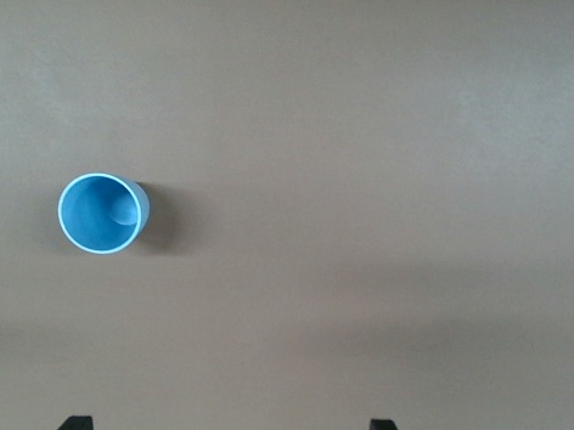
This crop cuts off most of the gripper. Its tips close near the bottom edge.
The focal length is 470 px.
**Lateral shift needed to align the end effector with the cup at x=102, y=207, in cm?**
Left by 17 cm.

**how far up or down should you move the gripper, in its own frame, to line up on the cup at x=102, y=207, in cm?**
Up by 7 cm.

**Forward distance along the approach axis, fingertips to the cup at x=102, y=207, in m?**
0.38 m.

